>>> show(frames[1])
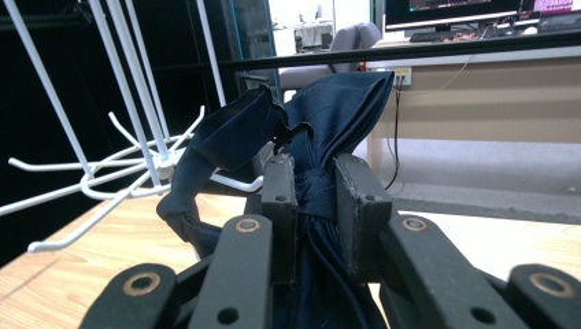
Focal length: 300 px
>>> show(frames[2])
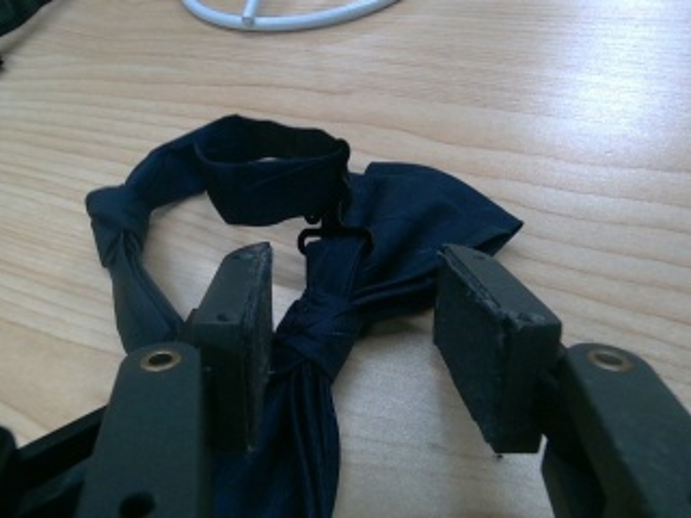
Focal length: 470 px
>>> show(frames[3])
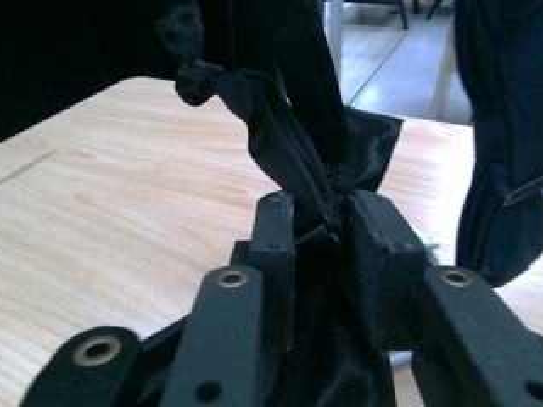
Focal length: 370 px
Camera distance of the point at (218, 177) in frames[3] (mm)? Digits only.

343

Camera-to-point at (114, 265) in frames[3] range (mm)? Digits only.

269

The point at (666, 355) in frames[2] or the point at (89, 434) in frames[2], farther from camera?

point at (666, 355) in frames[2]

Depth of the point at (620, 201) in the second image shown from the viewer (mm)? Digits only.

134

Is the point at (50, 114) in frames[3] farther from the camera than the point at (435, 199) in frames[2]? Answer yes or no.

yes

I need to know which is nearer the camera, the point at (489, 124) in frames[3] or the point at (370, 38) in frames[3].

point at (489, 124) in frames[3]

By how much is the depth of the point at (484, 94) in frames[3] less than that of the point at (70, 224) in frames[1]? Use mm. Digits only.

400

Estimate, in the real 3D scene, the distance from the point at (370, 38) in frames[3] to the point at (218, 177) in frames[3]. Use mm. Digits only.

2733

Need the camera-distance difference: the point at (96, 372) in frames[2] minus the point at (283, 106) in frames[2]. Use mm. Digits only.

-51

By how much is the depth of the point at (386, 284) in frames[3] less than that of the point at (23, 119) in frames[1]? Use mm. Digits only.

919

